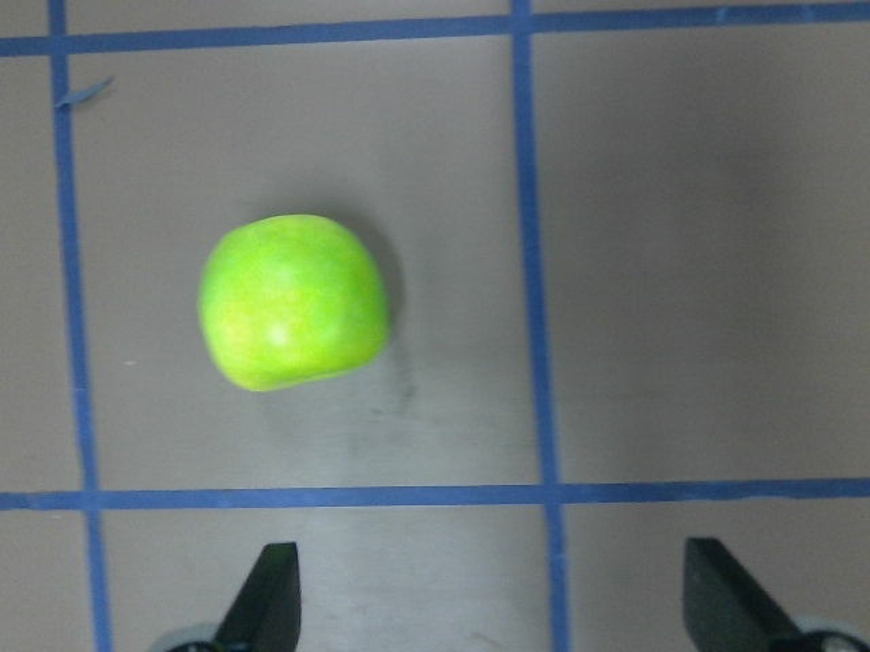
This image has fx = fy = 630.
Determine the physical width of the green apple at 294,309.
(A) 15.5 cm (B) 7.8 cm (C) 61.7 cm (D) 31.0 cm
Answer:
(B) 7.8 cm
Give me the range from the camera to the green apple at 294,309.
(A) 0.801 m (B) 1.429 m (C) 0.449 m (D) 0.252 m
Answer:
(D) 0.252 m
